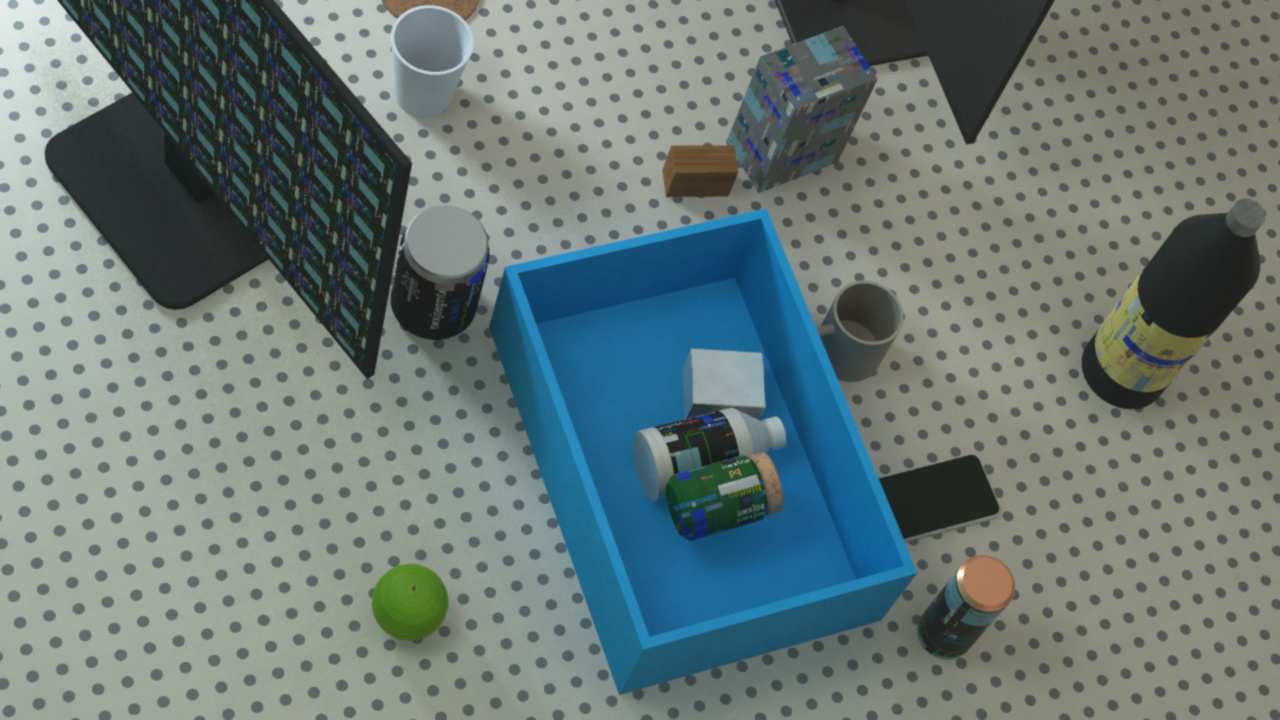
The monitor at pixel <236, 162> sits 2.08 m from the camera.
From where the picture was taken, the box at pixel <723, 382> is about 2.23 m away.
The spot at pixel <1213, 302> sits 2.15 m from the camera.
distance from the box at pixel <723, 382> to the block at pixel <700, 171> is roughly 0.23 m
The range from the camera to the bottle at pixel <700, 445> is 2.17 m.
